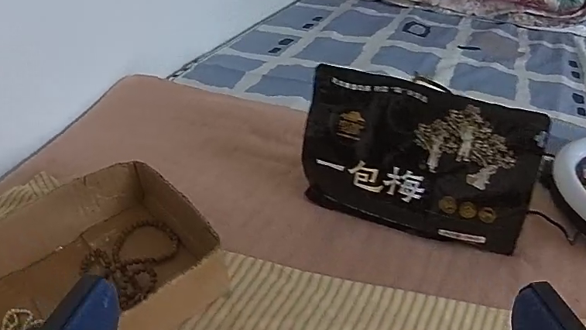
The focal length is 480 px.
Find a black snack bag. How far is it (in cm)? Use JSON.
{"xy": [416, 158], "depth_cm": 45.5}
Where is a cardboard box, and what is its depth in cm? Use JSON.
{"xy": [25, 259], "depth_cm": 41.3}
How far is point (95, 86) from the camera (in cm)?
69.8
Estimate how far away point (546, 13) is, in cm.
102.3
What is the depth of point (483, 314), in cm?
38.1
